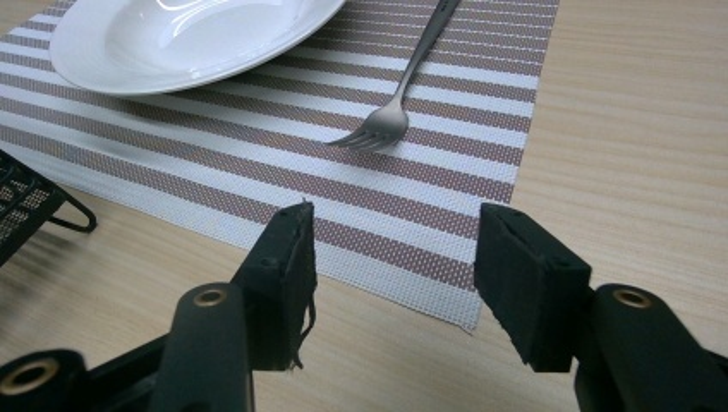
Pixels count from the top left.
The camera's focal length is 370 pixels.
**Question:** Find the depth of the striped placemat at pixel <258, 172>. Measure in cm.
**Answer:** around 19.9 cm

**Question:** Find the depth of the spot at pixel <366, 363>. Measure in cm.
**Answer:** around 13.8 cm

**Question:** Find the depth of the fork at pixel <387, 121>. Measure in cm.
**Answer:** around 20.3 cm

